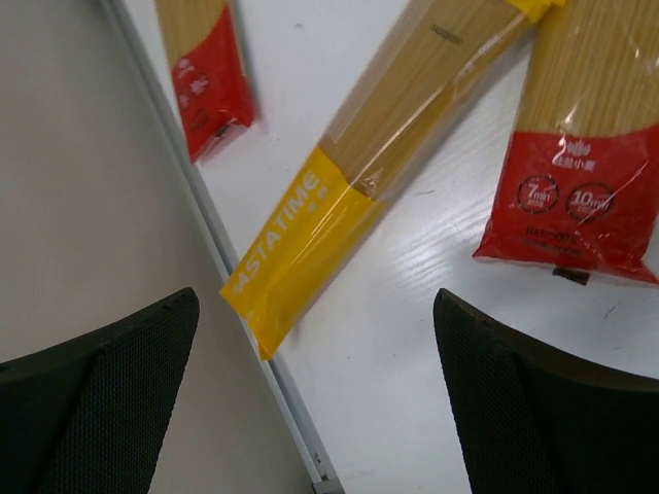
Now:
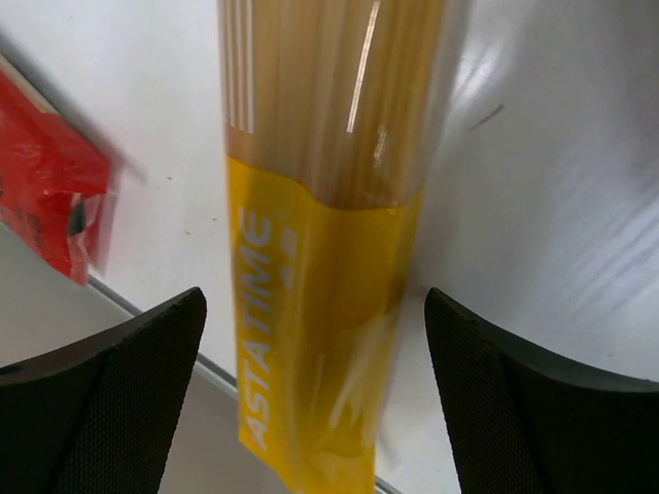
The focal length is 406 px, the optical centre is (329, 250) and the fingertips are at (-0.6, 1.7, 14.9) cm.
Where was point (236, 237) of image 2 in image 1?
[298, 181]
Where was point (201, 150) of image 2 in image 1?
[305, 134]
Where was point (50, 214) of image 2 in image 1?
[215, 121]
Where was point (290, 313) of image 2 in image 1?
[302, 224]
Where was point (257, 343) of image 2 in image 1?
[275, 233]
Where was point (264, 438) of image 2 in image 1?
[243, 286]
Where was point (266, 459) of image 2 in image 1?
[234, 301]
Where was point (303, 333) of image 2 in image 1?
[303, 235]
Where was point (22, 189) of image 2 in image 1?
[212, 102]
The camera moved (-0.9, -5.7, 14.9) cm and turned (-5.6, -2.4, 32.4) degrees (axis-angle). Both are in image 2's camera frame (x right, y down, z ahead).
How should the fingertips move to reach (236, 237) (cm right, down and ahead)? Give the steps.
Match in image 1: (298, 181)
Lens distortion: small
Without the rotation = (298, 181) rotated by (5.6, 2.4, -32.4) degrees = (270, 165)
Shift in y = 165 - 237 = -72 px
Pixels from centre = 165 - 250 = -85 px
Depth = (focal length * move down - pixels from centre * move ahead) / shift = (406 * (-5.7) - (-85) * 14.9) / (-72) = (-2314.2 - (-1266.5)) / (-72) = -1047.7 / (-72) = 14.6 cm
Right of the camera = (x - centre x) * depth / focal length = (236 - 329) * 14.6 / 406 = -3.3 cm
Down from the camera = (y - centre y) * depth / focal length = (237 - 250) * 14.6 / 406 = -0.5 cm
Offset = (right, down, depth) - fingertips = (-3.3, -0.5, 14.6) - (-0.6, 1.7, 14.9) = (-2.7, -2.2, -0.3) cm
Would the fingertips close on that exact spot? maybe
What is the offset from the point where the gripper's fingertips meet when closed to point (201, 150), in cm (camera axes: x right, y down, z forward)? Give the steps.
Match in image 1: (305, 134)
Lens distortion: small
Without the rotation = (305, 134) rotated by (5.6, 2.4, -32.4) degrees = (250, 120)
Shift in x = 250 - 201 = 49 px
Pixels from centre = 250 - 329 = -79 px
Depth = (focal length * move right - pixels from centre * move ahead) / shift = (406 * (-0.9) - (-79) * 14.9) / 49 = (-365.4 - (-1177.1)) / 49 = 811.7 / 49 = 16.6 cm
Right of the camera = (x - centre x) * depth / focal length = (201 - 329) * 16.6 / 406 = -5.2 cm
Down from the camera = (y - centre y) * depth / focal length = (150 - 250) * 16.6 / 406 = -4.1 cm
Offset = (right, down, depth) - fingertips = (-5.2, -4.1, 16.6) - (-0.6, 1.7, 14.9) = (-4.6, -5.8, 1.7) cm
Would the fingertips close on that exact spot? no
